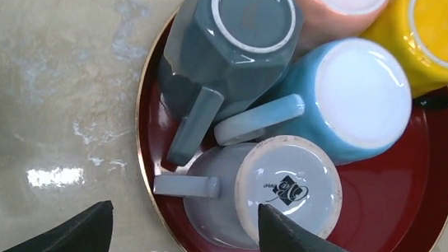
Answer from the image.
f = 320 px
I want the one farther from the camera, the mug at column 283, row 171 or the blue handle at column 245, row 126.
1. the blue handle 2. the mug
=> 1.
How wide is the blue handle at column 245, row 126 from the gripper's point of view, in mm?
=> 17 millimeters.
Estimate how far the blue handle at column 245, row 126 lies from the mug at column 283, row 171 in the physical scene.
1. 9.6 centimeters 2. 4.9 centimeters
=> 2.
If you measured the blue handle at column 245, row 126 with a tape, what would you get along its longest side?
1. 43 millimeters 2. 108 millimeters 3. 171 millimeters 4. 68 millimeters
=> 4.
